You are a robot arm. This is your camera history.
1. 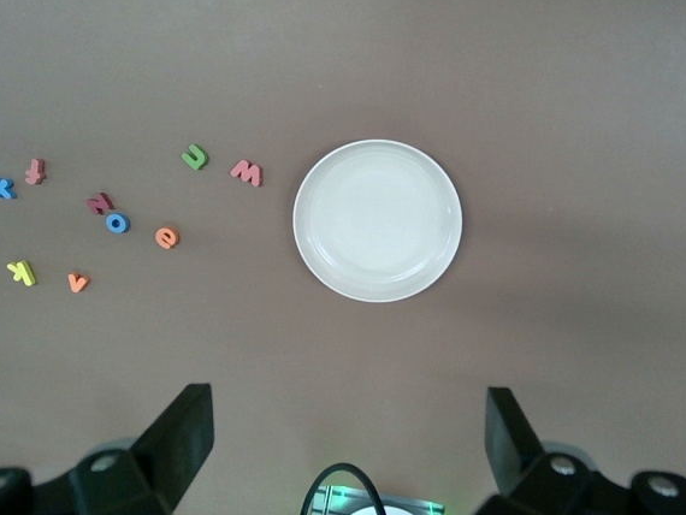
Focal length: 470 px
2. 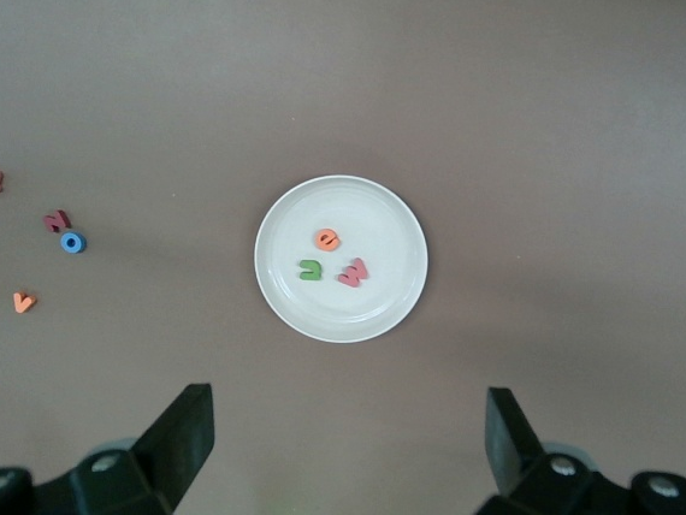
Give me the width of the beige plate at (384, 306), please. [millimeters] 200 millimeters
